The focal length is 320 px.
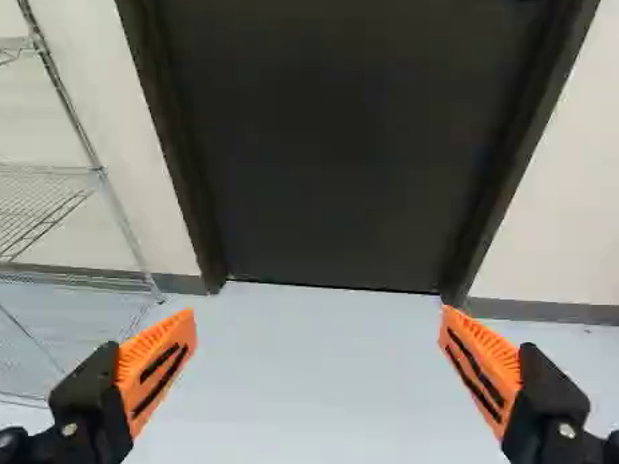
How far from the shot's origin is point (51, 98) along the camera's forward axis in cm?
92.7

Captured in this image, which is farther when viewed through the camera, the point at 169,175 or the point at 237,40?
the point at 169,175

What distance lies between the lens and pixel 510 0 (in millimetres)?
706

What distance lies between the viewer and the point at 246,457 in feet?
2.727

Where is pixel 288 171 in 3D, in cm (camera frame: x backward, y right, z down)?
(-104.7, -6.9, -19.4)

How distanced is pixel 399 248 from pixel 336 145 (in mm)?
461

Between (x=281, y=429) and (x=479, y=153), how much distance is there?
976 mm

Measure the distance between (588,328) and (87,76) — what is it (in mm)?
1866

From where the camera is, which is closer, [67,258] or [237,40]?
[237,40]

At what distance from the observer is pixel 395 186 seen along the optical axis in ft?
3.362

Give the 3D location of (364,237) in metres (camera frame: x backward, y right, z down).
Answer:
(-1.169, 0.201, 0.021)

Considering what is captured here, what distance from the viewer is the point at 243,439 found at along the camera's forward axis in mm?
869

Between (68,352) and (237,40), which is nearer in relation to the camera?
(237,40)

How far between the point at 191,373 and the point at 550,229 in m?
1.258

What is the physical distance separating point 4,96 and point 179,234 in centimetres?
62.9

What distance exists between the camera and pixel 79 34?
841mm

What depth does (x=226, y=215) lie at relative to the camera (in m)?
1.183

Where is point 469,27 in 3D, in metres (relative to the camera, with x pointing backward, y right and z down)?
(-0.745, 0.370, -0.472)

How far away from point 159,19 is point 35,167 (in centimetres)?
67.7

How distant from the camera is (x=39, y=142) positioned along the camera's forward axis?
3.351 feet

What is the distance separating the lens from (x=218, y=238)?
1248mm
